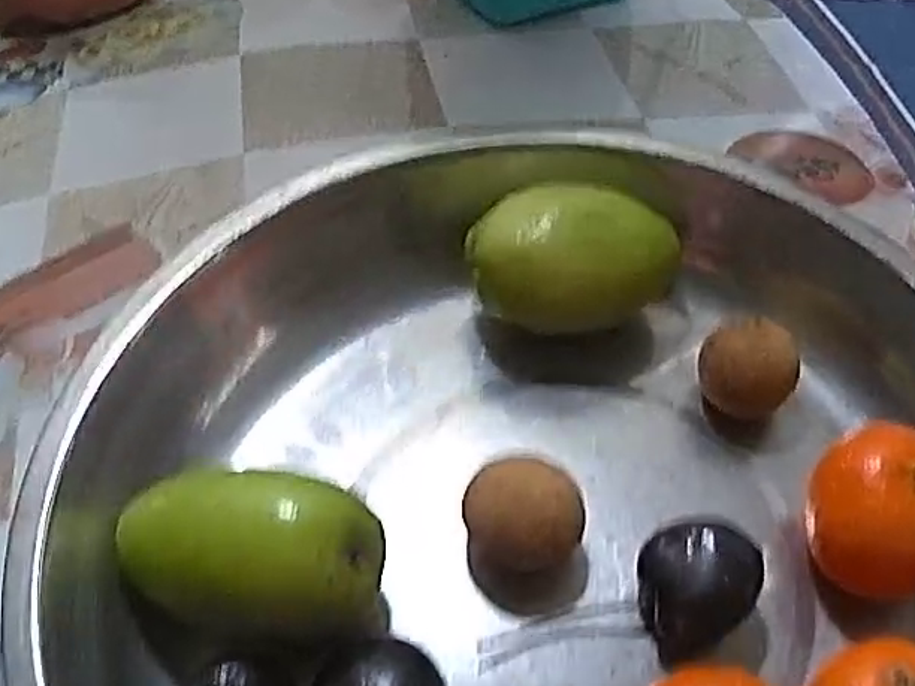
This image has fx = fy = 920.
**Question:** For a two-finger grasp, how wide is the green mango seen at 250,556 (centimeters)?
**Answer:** The true width of the green mango seen at 250,556 is 3.4 cm.

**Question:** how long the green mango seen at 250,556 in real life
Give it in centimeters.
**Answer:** In the real world, the longest dimension of the green mango seen at 250,556 is about 5.6 cm.

